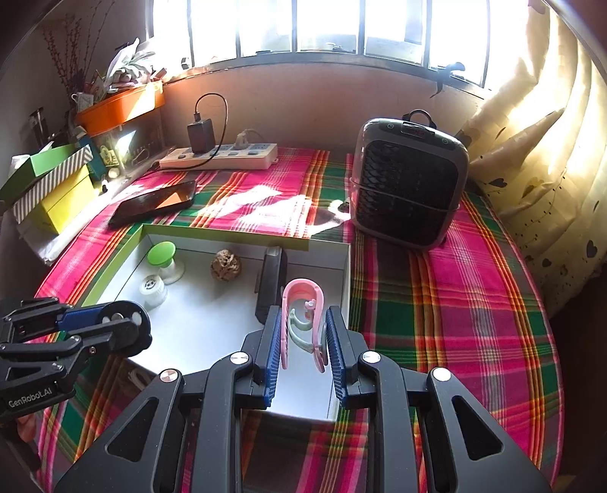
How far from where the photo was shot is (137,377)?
0.470ft

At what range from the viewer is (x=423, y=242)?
0.23 metres

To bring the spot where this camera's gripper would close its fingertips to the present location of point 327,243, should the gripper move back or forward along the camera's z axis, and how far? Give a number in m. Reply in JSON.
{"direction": "forward", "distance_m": 0.075}

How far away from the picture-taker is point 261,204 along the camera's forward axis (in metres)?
0.31

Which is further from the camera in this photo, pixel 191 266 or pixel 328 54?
pixel 328 54

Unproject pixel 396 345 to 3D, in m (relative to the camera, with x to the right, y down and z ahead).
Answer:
(0.078, 0.075, 0.172)

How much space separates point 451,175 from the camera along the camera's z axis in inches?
6.74

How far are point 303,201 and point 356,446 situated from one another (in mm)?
287

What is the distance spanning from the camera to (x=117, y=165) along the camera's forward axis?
0.43 meters

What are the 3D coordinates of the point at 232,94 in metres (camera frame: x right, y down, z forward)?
(-0.164, -0.378, 0.441)

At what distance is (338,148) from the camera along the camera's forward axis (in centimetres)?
47.4

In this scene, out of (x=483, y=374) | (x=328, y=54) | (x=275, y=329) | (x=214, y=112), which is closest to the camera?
(x=275, y=329)

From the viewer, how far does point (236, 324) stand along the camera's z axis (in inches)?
7.30

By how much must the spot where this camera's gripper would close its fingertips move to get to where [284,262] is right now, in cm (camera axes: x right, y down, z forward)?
(-1.6, -2.9, 7.5)

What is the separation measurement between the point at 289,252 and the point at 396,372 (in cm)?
16.3

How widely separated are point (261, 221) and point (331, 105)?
0.32m

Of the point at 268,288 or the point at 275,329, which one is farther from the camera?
the point at 268,288

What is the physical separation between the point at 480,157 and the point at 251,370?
48.2 cm

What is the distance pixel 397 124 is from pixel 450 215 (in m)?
0.10

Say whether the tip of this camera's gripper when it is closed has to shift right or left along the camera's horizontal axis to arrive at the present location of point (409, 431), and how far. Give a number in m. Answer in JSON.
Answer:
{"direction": "right", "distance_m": 0.027}

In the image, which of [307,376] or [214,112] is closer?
[307,376]

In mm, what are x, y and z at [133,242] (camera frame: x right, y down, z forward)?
(-193, -13, 218)

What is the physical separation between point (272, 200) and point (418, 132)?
0.680ft

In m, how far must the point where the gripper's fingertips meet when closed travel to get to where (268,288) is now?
0.06

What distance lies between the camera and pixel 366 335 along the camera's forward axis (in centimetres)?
18.0

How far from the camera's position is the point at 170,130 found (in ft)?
1.72

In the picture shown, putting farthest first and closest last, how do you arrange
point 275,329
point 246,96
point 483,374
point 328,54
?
point 246,96
point 328,54
point 483,374
point 275,329
